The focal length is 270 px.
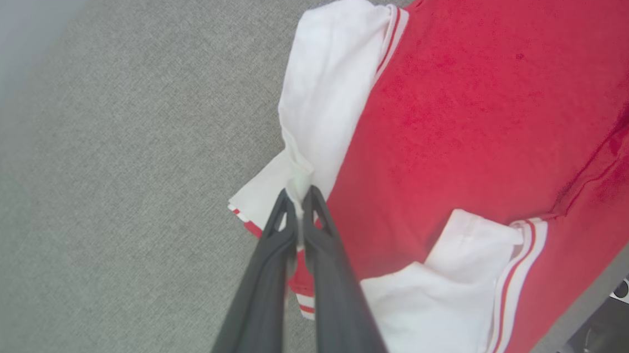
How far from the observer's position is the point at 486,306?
0.17m

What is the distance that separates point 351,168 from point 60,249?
24.9 centimetres

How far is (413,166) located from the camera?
18.9 cm

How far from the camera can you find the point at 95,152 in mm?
221

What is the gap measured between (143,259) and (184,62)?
0.522ft

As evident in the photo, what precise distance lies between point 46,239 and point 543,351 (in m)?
0.42

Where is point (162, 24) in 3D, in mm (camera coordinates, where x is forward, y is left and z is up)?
(223, 128, 129)

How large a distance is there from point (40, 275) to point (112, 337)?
3.41 inches

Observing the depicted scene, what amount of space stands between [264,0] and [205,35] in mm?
55

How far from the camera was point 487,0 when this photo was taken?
19.1 cm

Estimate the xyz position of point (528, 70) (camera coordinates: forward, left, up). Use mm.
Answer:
(187, -153, 76)

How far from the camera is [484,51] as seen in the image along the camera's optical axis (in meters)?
0.19

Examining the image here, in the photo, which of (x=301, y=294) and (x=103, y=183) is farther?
(x=103, y=183)

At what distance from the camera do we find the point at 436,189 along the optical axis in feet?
0.62

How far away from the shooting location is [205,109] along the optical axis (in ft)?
0.69

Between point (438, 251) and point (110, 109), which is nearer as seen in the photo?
point (438, 251)

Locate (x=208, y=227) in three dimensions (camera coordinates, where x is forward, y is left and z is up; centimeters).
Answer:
(20.3, 7.9, -3.8)

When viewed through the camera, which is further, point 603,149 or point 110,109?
point 110,109

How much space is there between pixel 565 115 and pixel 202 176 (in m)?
0.27

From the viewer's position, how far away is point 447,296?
0.17 metres

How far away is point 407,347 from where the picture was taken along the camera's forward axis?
159mm
